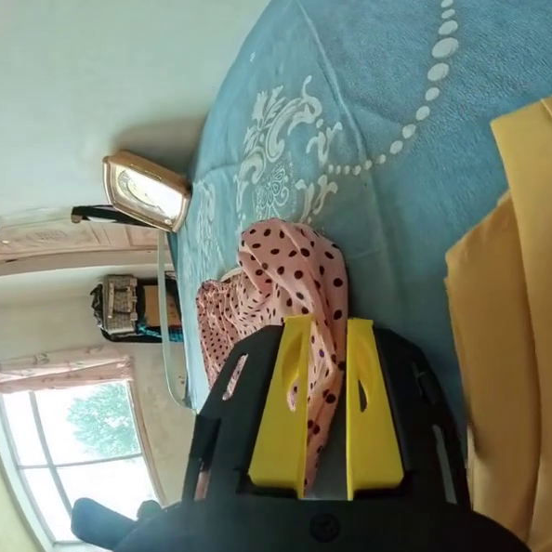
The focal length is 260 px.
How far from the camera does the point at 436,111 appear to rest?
0.130 metres

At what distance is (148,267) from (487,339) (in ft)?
8.768

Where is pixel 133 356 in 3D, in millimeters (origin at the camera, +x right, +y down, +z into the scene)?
(-1871, 932, 3042)

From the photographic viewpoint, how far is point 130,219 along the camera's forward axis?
1.401 meters

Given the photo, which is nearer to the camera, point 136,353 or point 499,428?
point 499,428

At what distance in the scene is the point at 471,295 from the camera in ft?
0.250

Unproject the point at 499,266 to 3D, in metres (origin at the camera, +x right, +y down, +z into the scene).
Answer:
(0.075, -0.007, 0.068)

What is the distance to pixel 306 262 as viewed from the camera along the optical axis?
0.185 m

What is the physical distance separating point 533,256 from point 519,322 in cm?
2.3

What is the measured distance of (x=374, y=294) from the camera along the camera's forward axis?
0.176 metres

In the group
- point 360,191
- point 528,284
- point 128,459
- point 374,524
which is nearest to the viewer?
point 374,524

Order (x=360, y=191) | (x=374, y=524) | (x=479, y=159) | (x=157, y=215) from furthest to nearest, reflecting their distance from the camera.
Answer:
1. (x=157, y=215)
2. (x=360, y=191)
3. (x=479, y=159)
4. (x=374, y=524)

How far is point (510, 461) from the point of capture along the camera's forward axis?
54 mm

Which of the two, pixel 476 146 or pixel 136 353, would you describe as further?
pixel 136 353

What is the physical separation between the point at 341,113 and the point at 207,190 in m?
0.571

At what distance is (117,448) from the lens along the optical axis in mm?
2841

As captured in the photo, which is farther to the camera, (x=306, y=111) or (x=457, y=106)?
(x=306, y=111)

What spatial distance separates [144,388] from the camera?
3.015m

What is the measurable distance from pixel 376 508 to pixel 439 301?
12.1 cm

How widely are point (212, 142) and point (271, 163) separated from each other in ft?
1.458

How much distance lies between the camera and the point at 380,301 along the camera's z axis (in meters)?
0.169

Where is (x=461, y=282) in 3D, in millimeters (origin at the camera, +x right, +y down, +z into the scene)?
(67, 0, 80)

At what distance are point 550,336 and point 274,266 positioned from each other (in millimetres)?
171
